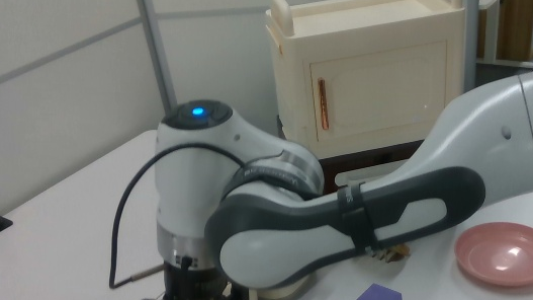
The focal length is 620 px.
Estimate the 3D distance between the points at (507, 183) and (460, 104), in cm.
8.4
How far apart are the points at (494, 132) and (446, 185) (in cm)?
6.4
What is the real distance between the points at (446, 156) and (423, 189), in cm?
3.5
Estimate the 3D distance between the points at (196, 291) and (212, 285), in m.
0.020
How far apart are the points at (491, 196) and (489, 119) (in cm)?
6.8
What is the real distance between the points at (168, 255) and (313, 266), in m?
0.200
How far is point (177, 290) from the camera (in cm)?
71.6
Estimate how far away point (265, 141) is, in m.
0.622
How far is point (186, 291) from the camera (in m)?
0.712
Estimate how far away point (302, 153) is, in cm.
64.0
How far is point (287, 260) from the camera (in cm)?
55.1
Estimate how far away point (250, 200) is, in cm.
55.7
